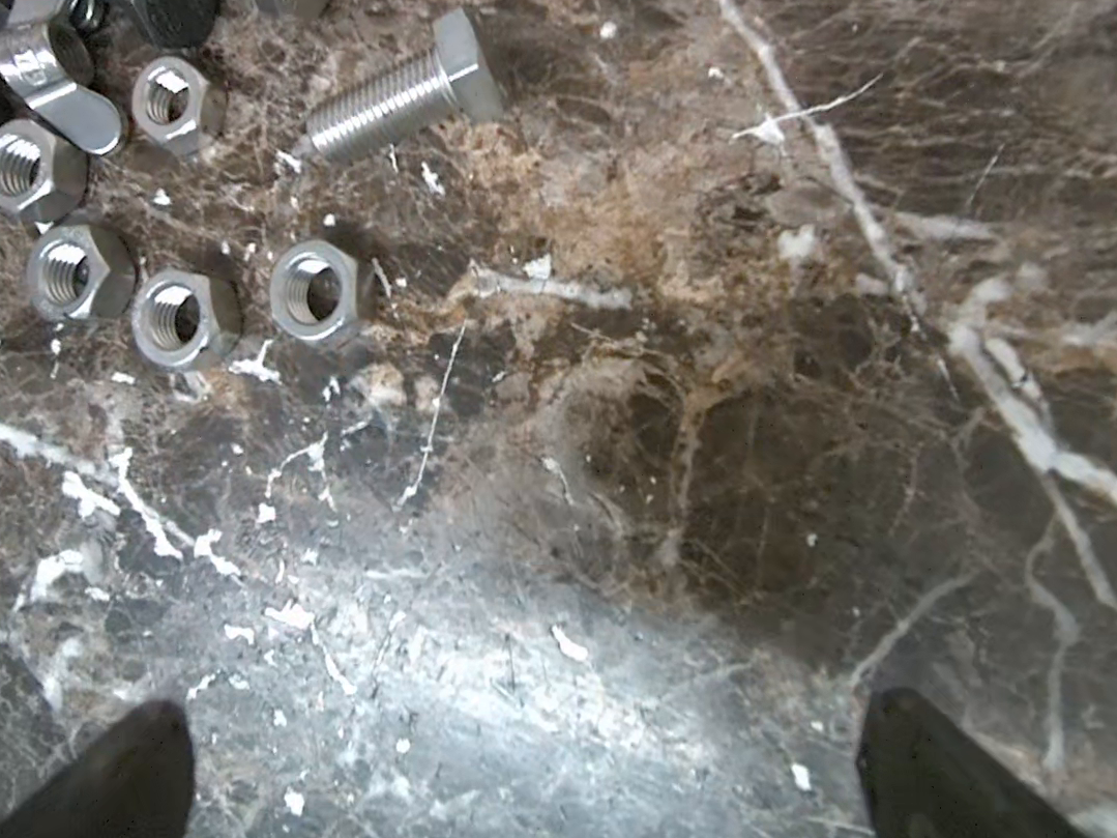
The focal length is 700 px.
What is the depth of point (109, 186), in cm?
20.2
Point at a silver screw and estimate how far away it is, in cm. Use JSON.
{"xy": [444, 84], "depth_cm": 16.5}
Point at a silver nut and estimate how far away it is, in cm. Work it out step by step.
Location: (79, 265)
Opposite edges: (25, 272), (136, 272)
Size in pixels = 136 - 25 = 111 px
Real size ~ 2.9 cm
Distance from the camera = focal length * real size / size in pixels = 700 * 2.9 / 111 = 18.3 cm
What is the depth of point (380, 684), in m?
0.178
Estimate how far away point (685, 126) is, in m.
0.172
